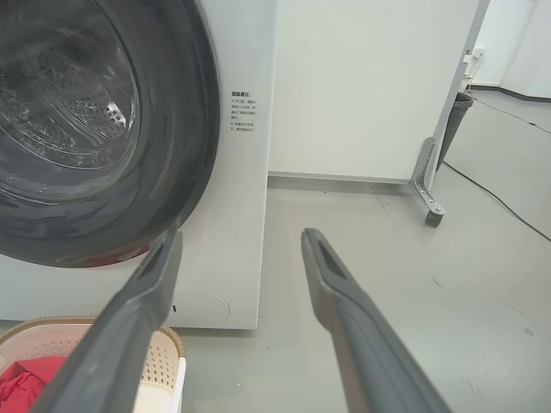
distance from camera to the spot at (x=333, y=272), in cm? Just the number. 9.2
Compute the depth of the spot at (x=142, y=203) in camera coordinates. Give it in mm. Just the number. 412
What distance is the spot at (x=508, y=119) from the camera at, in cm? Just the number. 237.6
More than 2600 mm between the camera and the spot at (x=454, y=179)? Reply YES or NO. NO
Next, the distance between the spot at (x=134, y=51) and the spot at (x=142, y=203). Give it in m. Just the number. 0.185
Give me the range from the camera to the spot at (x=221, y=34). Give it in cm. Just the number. 34.3
